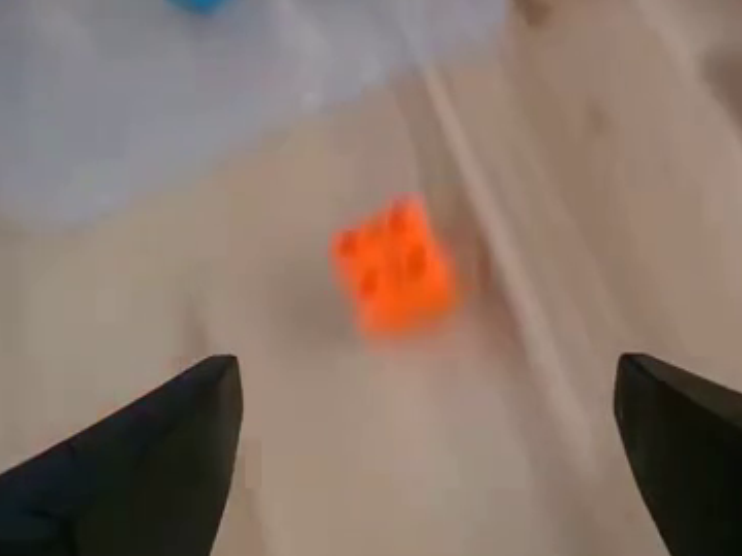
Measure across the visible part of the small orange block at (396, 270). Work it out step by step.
True size ≈ 4.0 cm
Edge pixels: (374, 214), (419, 329)
Apparent size = √((419 − 374)² + (329 − 214)²) = 123 px
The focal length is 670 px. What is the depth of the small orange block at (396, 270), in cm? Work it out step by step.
Depth = focal length × true size / apparent size = 670 × 4.0 / 123 = 21.8 cm
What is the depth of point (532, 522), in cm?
18.8
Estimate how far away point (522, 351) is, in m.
0.21
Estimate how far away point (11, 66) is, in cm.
32.7
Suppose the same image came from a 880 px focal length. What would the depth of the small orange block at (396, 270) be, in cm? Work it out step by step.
Depth = focal length × true size / apparent size = 880 × 4.0 / 123 = 28.6 cm
